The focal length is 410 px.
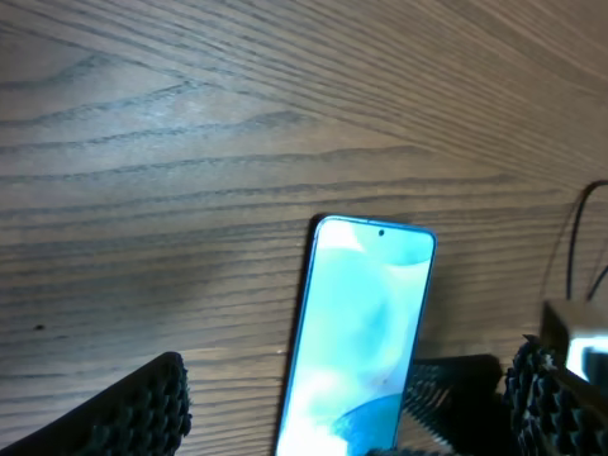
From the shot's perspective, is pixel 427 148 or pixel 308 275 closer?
pixel 308 275

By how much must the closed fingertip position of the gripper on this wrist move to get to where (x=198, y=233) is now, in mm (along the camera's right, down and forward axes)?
(-54, -31, 93)

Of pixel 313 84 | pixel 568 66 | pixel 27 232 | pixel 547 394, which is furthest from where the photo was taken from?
pixel 568 66

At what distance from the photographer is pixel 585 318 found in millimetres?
193

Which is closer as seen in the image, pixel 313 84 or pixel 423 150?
pixel 313 84

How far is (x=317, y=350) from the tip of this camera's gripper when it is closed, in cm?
13.1

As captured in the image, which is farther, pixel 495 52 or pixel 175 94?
pixel 495 52

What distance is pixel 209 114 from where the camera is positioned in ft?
0.59

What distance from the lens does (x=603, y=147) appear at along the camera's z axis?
1.161ft

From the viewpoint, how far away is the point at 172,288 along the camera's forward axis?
0.615 feet

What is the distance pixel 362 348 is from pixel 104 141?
0.552ft

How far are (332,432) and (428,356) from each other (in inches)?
3.51

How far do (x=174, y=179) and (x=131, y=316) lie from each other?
0.06m

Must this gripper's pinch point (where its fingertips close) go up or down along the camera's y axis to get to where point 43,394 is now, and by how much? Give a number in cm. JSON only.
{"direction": "down", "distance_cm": 3.2}

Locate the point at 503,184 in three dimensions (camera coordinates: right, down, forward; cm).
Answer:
(14.6, -3.2, 28.9)

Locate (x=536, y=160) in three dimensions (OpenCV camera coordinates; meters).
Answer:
(0.181, -0.053, 0.305)

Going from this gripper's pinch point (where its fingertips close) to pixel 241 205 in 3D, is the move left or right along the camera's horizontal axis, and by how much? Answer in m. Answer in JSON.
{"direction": "left", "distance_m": 0.036}

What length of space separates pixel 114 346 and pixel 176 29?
133 millimetres

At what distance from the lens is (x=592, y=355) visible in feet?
0.57

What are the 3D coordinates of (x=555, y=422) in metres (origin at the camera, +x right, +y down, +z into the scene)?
(0.047, 0.036, 0.073)

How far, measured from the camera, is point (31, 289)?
0.16 metres

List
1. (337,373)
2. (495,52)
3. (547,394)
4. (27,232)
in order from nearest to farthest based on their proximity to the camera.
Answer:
1. (547,394)
2. (27,232)
3. (337,373)
4. (495,52)

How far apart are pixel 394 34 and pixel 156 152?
0.14 metres

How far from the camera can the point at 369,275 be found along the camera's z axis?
9.02 inches

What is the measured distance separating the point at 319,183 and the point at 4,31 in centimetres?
13.5

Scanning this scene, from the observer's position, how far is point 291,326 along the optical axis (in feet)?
0.73

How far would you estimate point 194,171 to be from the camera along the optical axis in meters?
0.18
